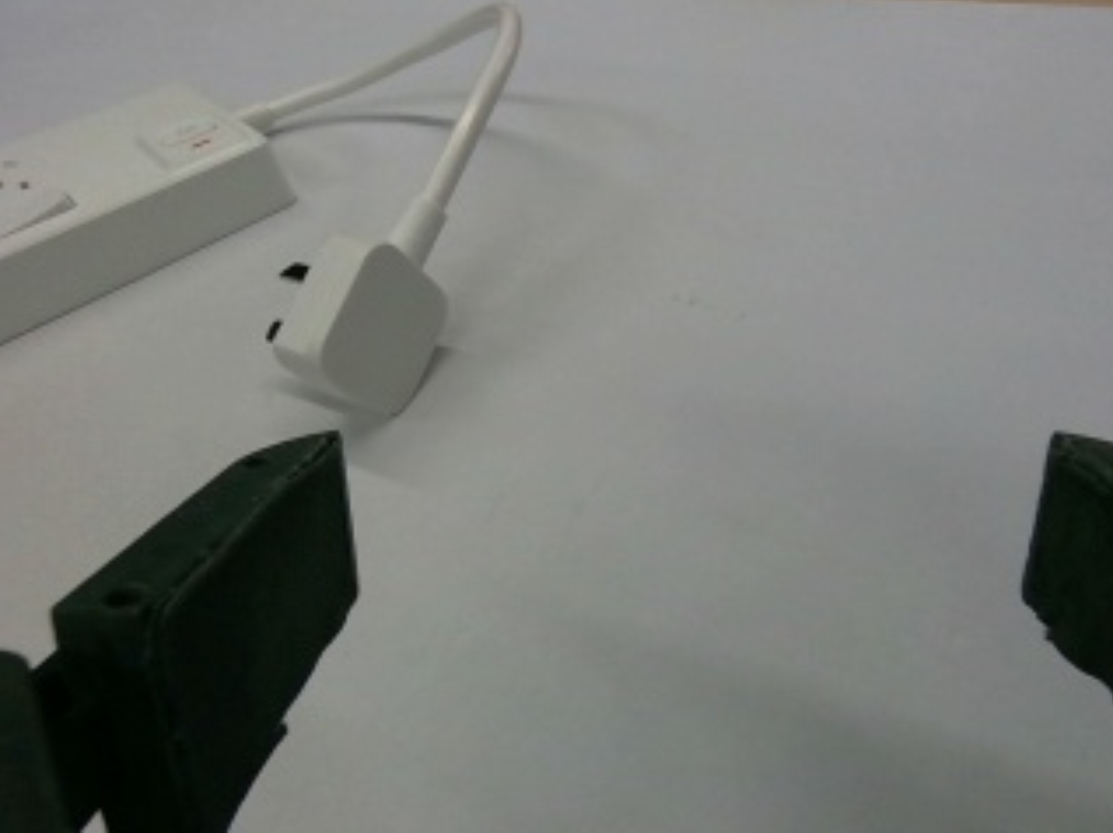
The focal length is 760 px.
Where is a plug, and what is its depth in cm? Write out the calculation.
Pixel: (355, 337)
Opposite edges: (329, 390), (405, 252)
Apparent span = √((405 − 329)² + (390 − 252)²) = 158 px
Real span ≈ 3.7 cm
Distance = focal length × real span / apparent span = 760 × 3.7 / 158 = 17.8 cm
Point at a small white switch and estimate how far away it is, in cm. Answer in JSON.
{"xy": [43, 204], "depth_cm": 23.7}
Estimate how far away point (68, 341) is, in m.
0.231
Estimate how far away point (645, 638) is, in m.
0.144
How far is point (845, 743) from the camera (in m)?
0.127
